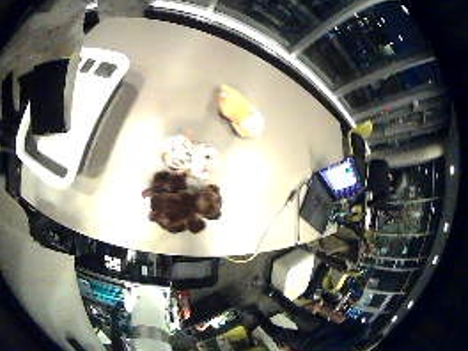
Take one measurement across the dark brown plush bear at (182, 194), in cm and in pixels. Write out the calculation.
Real span ≈ 15.9 cm
Endpoints: (178, 230), (185, 175)
Span in the image = √((185 − 178)² + (230 − 175)²) = 55 px
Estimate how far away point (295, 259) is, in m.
1.13
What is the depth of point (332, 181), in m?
0.61
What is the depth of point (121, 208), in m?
0.32
